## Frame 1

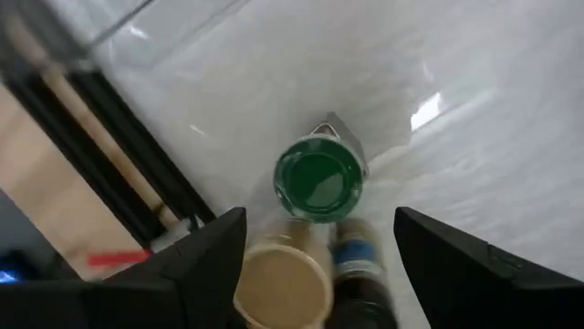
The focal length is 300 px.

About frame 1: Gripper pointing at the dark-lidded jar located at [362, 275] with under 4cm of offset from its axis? no
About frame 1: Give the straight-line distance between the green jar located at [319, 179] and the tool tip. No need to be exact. 4cm
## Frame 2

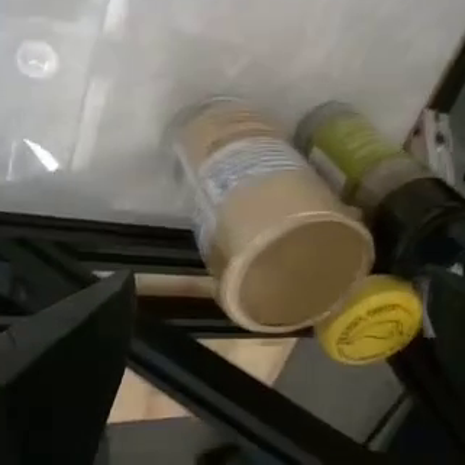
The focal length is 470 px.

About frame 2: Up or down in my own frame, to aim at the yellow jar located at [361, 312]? down
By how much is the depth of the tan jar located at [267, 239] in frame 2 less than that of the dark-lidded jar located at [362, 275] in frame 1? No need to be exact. 3cm
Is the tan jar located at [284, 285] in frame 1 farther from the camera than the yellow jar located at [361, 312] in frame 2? no
